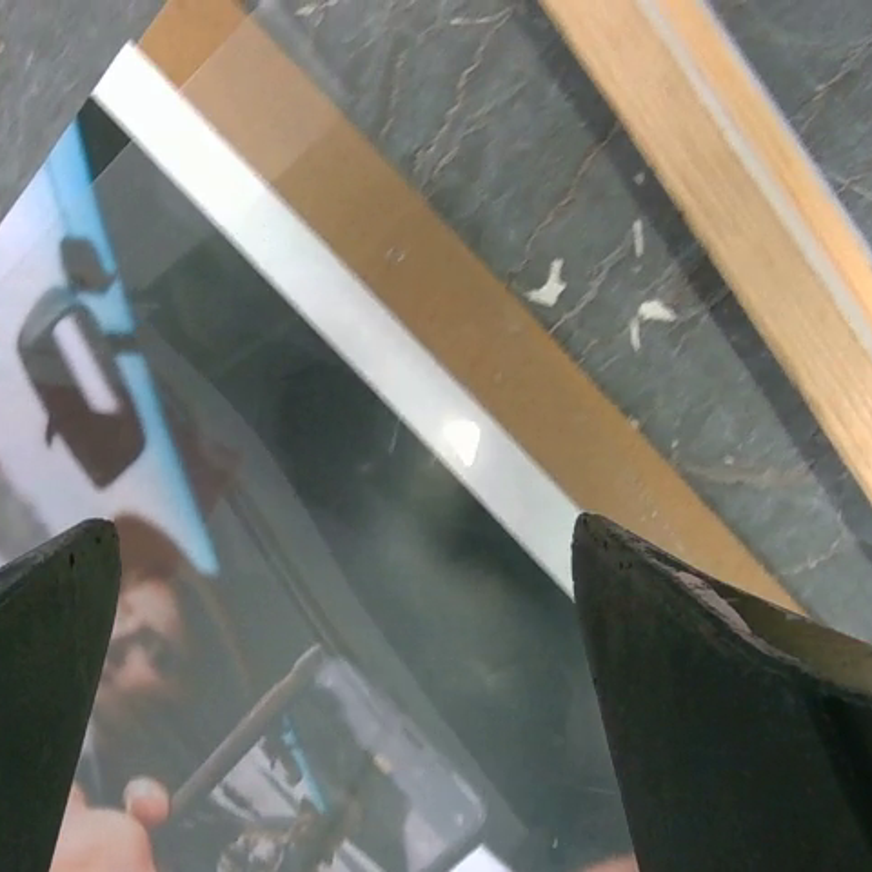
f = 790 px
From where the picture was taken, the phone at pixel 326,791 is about 22.8cm away.
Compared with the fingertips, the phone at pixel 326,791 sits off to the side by 0.6cm left.
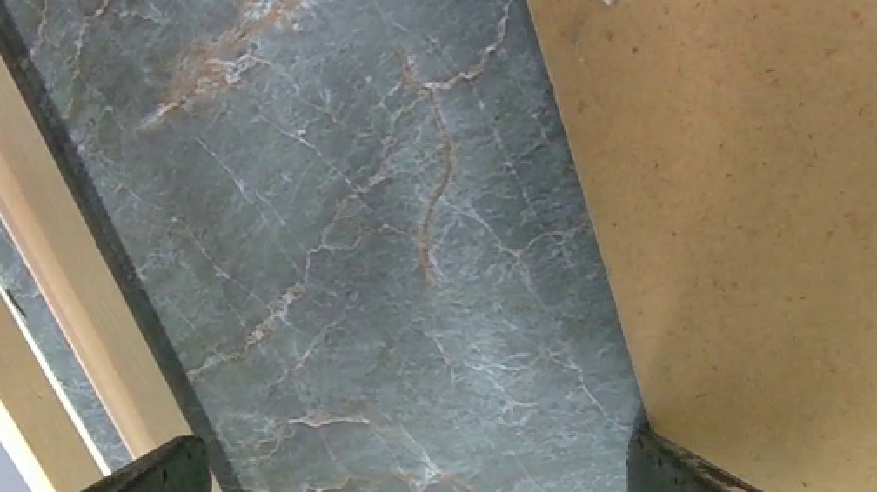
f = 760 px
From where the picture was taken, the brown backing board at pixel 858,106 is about 10.5cm away.
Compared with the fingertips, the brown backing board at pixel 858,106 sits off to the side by 6.3cm right.
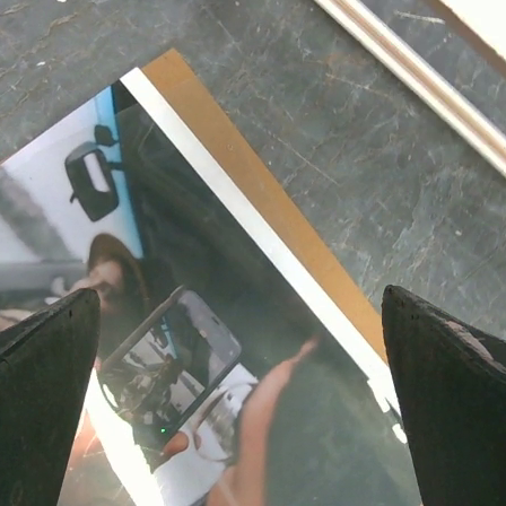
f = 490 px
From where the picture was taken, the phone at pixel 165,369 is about 35.0cm away.
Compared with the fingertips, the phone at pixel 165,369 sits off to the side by 5.4cm left.
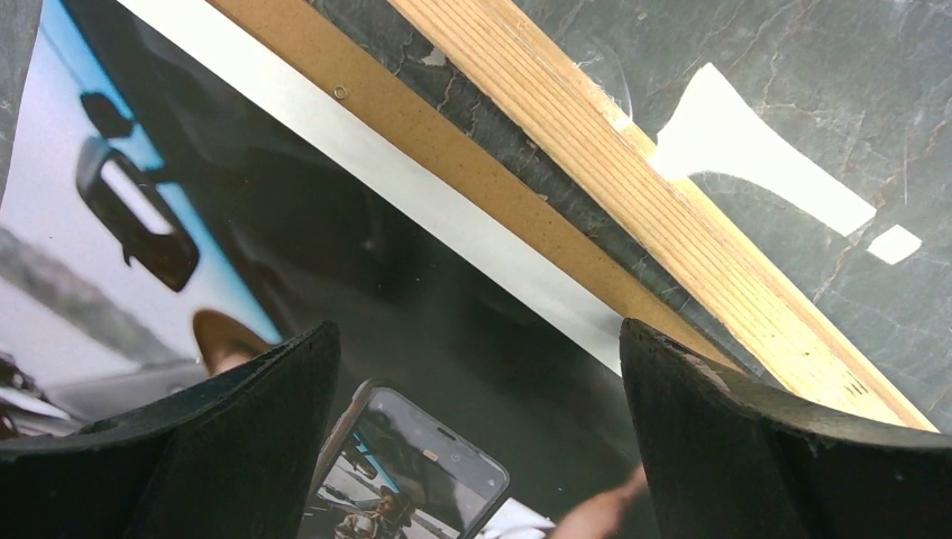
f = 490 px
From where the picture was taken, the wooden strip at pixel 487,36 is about 11.6cm away.
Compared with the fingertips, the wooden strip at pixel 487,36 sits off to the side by 0.3cm right.
